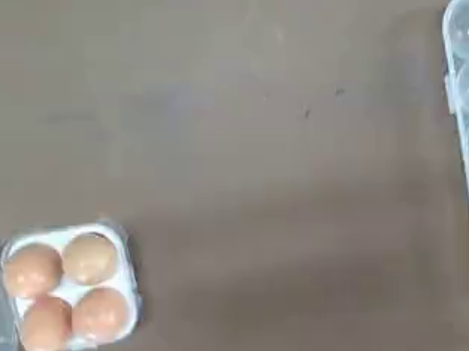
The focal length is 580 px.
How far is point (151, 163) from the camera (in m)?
0.49
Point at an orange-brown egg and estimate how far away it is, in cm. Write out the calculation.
Location: (32, 269)
Endpoints: (3, 271), (61, 271)
Span in pixels = 61 - 3 = 58 px
Physical span ≈ 4.4 cm
Distance = focal length × physical span / span in pixels = 580 × 4.4 / 58 = 44.0 cm
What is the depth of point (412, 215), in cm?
50.5
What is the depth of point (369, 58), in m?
0.48
